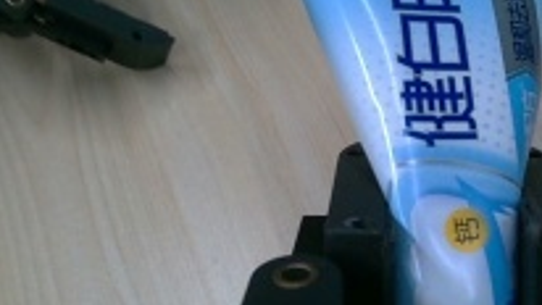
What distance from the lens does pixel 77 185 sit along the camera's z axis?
0.709 ft

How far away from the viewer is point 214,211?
0.621 feet

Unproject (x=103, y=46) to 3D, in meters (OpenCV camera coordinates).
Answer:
(-0.054, -0.036, 0.204)

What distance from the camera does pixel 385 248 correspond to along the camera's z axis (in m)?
0.075

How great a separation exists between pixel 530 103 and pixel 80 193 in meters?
0.170

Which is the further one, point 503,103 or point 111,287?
point 111,287

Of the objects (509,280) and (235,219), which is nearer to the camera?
(509,280)

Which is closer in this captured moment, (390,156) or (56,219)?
(390,156)

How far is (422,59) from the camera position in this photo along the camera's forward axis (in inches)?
3.23

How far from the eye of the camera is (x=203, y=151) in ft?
0.663

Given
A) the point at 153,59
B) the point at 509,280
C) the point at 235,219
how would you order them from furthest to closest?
the point at 153,59
the point at 235,219
the point at 509,280

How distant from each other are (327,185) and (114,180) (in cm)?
7.8

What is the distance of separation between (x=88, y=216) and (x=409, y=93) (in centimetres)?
15.3

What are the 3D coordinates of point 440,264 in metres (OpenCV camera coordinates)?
(0.023, 0.015, 0.076)

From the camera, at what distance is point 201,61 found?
221mm

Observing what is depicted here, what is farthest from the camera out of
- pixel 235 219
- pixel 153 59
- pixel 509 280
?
pixel 153 59

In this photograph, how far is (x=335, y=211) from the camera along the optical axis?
79 millimetres

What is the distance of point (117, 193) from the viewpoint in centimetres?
20.8

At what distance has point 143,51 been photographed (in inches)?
8.03

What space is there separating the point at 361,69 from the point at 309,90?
0.112 meters

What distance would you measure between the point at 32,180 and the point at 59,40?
5.3 centimetres

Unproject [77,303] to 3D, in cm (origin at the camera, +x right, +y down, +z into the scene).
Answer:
(-5.9, 4.7, 19.4)
